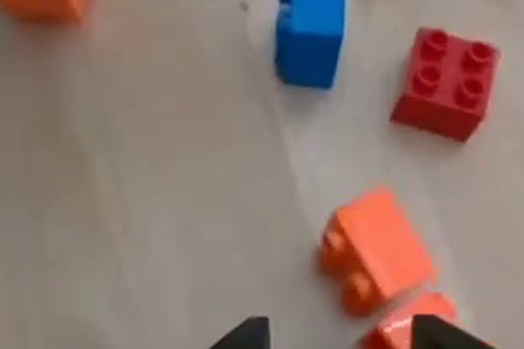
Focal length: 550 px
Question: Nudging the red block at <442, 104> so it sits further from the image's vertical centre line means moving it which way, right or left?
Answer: Right

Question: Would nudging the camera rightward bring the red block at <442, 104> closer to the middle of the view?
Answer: Yes

